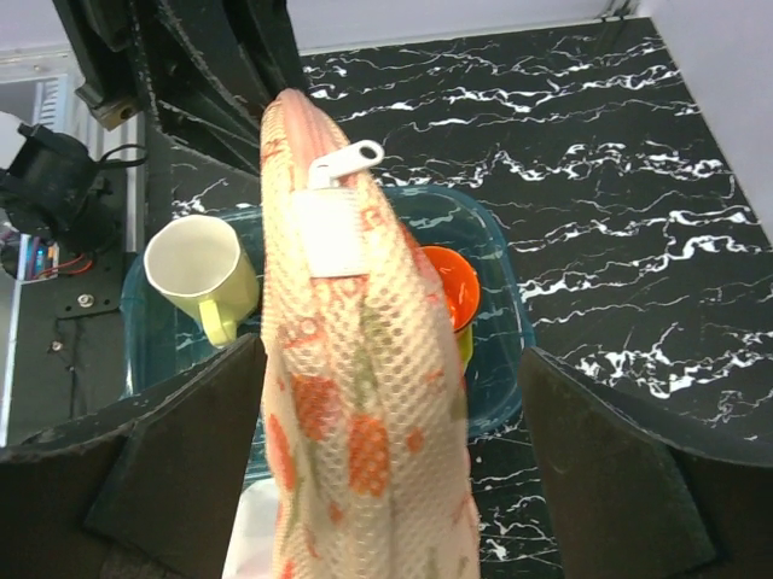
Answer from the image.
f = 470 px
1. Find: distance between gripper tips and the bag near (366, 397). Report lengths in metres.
0.032 metres
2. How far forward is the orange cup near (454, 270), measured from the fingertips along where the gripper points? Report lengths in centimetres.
21.5 centimetres
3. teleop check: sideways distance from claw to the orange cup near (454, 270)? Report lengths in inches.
right: 2.4 inches
